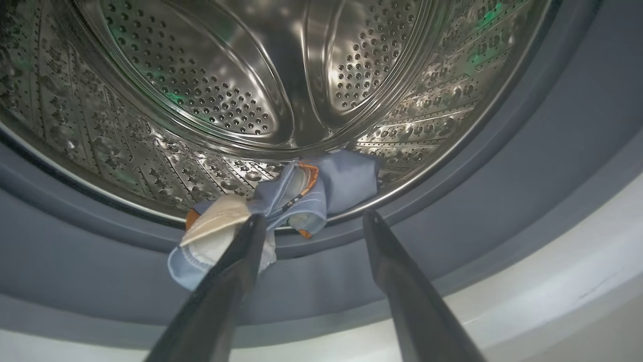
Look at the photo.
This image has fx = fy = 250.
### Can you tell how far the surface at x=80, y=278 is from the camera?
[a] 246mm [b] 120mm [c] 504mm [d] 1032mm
[b] 120mm

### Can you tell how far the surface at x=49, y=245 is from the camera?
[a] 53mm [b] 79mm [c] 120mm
[c] 120mm

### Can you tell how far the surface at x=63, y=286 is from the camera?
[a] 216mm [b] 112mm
[b] 112mm

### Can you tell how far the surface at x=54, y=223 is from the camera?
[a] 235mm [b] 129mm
[b] 129mm

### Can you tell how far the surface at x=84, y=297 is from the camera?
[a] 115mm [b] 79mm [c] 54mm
[a] 115mm

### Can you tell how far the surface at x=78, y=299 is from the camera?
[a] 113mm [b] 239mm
[a] 113mm

